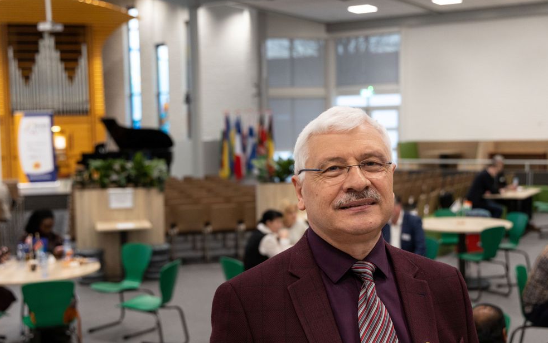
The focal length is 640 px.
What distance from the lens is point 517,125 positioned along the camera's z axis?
1920 cm

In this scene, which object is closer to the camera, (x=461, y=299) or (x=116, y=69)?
(x=461, y=299)

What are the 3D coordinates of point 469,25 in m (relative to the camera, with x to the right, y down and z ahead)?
(6.09, -4.54, 19.88)

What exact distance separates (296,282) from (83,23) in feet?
60.7

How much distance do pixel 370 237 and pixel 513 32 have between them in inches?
771

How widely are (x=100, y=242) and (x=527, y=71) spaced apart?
1479 cm

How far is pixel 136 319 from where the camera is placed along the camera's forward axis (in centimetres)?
693

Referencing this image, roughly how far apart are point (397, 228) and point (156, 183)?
399cm

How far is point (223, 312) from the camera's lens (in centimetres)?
133

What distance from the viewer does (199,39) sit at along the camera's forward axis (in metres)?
17.8

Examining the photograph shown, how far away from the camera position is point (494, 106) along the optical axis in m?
19.6

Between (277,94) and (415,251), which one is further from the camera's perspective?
(277,94)

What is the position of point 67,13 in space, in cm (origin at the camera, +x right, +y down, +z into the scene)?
(-555, -424, 1718)

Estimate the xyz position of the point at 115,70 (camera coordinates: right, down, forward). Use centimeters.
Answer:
(-495, -315, 1991)

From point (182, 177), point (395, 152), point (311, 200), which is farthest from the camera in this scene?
point (395, 152)

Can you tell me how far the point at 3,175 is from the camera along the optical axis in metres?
17.4

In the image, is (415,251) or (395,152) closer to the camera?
(415,251)

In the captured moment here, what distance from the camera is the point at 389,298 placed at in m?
1.38

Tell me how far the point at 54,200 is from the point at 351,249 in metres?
14.0

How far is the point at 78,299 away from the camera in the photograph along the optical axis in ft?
25.6

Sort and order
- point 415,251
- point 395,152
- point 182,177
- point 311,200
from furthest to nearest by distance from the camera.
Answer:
1. point 395,152
2. point 182,177
3. point 415,251
4. point 311,200

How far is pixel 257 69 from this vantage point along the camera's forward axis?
2059cm

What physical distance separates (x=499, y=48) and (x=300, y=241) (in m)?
19.6
